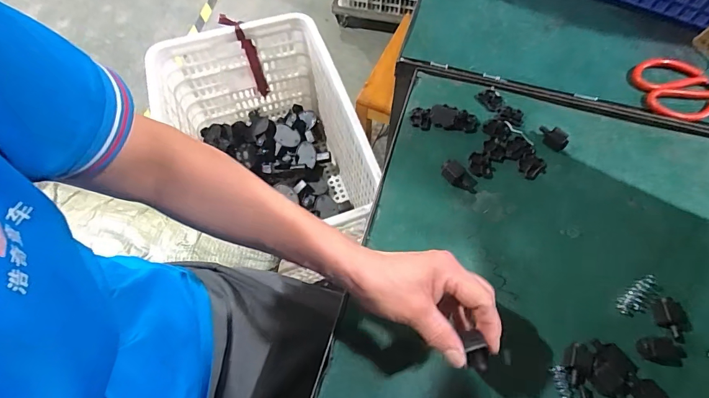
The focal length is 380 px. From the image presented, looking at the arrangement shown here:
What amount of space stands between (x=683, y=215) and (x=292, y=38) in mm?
949

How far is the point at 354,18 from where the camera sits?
1.560 m

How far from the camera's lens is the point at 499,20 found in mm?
577

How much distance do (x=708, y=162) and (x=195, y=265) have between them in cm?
64.6

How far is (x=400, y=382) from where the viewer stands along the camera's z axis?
35.4 cm

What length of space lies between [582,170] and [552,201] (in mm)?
63

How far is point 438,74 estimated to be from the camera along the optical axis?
1.715 ft

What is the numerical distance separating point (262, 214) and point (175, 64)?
0.865 m

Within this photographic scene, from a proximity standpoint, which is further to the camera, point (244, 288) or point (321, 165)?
point (321, 165)

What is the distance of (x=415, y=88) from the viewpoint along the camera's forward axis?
51.4 cm

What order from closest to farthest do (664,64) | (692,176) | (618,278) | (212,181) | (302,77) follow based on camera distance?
(212,181) < (618,278) < (692,176) < (664,64) < (302,77)

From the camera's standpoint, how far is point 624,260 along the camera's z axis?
0.403m

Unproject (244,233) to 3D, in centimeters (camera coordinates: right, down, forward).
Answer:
(-9.7, 3.0, 33.4)

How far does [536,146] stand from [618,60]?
0.201 metres

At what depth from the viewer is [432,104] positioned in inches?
19.17

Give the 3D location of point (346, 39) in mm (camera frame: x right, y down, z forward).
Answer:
(-32, -664, 1584)

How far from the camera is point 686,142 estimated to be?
1.542 ft

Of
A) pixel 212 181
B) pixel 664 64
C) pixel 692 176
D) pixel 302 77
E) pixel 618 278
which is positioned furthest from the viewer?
pixel 302 77

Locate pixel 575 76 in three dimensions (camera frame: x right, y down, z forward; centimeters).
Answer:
(30.3, -16.8, 52.1)

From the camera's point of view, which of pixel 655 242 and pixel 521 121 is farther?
pixel 521 121

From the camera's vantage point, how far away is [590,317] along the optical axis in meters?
0.377

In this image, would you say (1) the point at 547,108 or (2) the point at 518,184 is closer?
(2) the point at 518,184

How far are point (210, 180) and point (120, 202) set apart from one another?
1.246 ft
